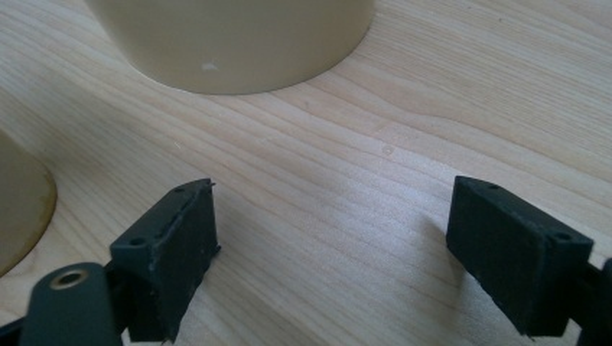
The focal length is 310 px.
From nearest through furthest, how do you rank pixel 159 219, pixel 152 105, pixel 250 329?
pixel 159 219 → pixel 250 329 → pixel 152 105

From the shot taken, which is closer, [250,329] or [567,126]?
[250,329]

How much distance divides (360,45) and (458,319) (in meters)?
0.120

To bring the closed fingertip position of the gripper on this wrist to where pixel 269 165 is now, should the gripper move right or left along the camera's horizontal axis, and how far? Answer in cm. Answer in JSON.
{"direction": "left", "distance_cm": 2.2}

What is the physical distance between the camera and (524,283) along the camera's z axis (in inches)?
2.50

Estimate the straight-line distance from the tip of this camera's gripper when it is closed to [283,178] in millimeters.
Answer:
18

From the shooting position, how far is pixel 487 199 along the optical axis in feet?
0.243

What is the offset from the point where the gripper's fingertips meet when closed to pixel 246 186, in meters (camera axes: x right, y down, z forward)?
(-0.030, -0.002, 0.000)

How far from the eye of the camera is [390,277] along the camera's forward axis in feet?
0.318

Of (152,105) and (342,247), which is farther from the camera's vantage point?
(152,105)

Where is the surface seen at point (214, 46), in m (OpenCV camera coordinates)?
(-0.032, -0.045, 0.111)

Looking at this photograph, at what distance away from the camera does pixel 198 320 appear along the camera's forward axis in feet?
0.299

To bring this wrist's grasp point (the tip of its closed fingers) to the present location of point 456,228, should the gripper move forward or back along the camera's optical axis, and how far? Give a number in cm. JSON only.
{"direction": "back", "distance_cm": 2.7}

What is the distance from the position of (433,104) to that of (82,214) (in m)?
0.139

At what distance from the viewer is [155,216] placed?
6.5 centimetres

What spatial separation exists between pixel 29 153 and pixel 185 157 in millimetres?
52

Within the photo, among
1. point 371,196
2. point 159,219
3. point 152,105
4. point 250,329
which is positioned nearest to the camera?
point 159,219

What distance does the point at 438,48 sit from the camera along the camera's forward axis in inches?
5.82

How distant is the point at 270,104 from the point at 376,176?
5.3 cm

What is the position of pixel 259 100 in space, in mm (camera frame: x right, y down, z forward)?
(-20, -31, 132)

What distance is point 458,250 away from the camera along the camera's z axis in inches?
3.58

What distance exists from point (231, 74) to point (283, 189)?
51 mm

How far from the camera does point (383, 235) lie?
4.08 inches

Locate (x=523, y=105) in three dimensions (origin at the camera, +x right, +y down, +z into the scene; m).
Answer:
(0.091, -0.028, 0.131)

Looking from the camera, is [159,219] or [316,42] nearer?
[159,219]

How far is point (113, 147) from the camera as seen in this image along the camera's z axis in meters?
0.121
